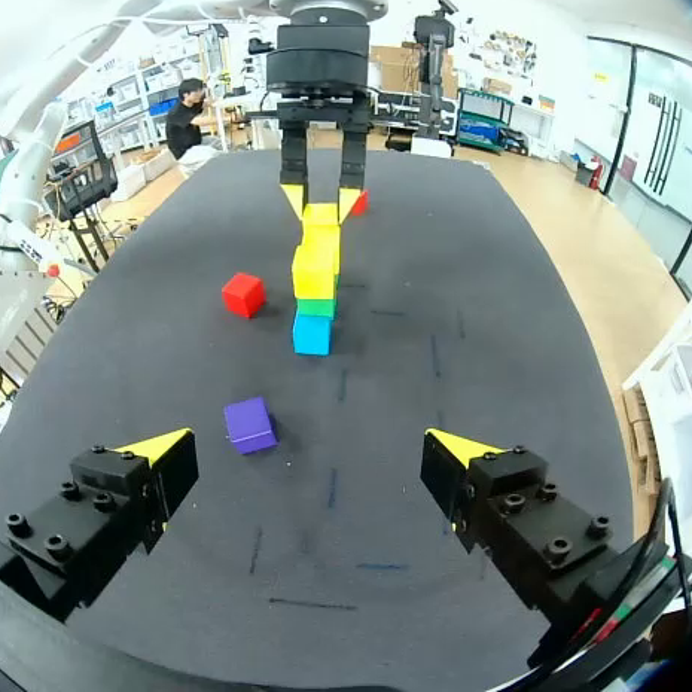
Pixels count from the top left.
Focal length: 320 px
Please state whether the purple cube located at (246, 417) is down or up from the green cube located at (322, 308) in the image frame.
Down

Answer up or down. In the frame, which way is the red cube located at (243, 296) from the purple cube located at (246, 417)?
Up

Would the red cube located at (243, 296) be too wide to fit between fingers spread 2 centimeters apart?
Yes

